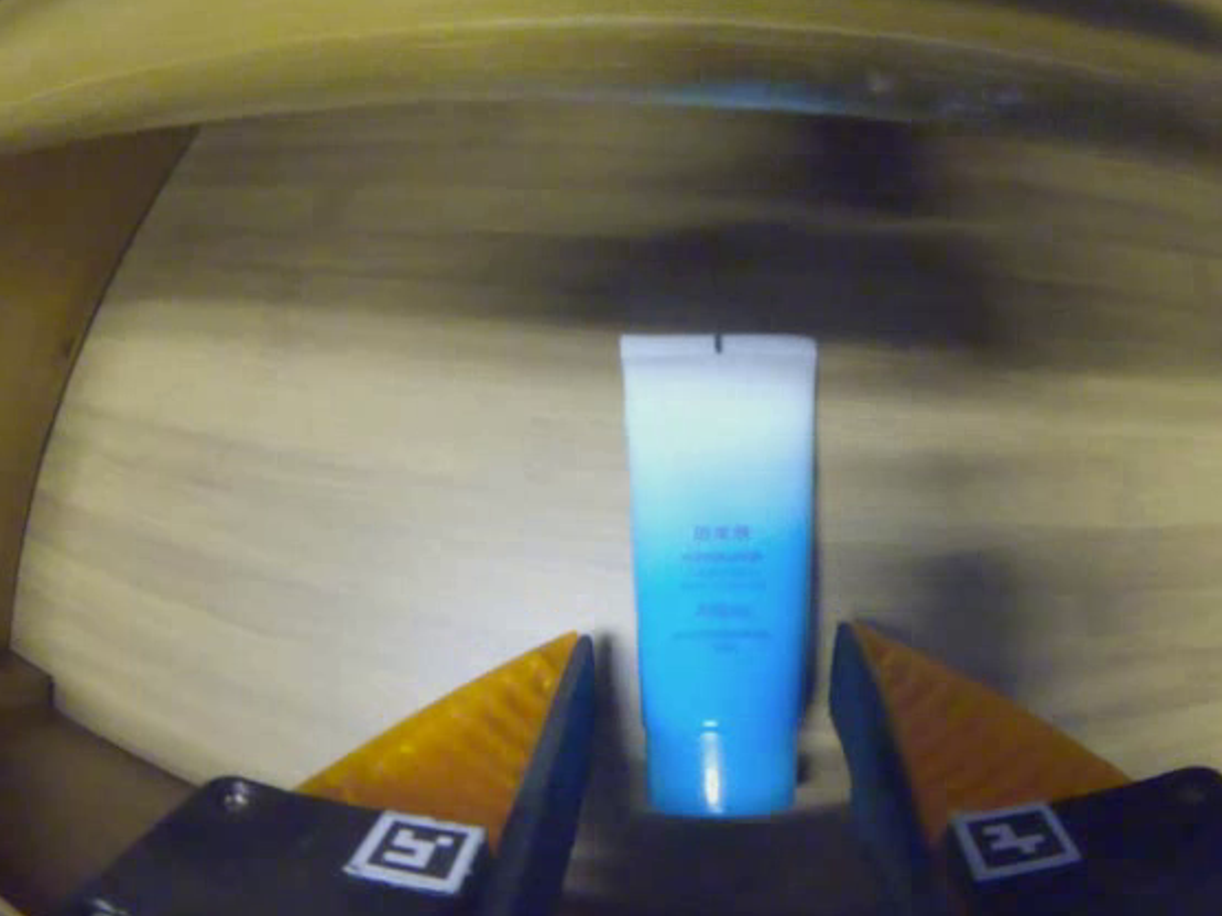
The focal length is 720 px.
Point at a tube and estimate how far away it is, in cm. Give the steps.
Position in the image: (718, 544)
Edges: (633, 575), (815, 575)
Apparent size = 815 - 633 = 182 px
Physical size ≈ 3.8 cm
Distance from the camera = focal length · physical size / apparent size = 720 · 3.8 / 182 = 15.0 cm
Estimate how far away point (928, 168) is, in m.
0.194
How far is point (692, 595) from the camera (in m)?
0.140
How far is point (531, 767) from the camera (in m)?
0.090
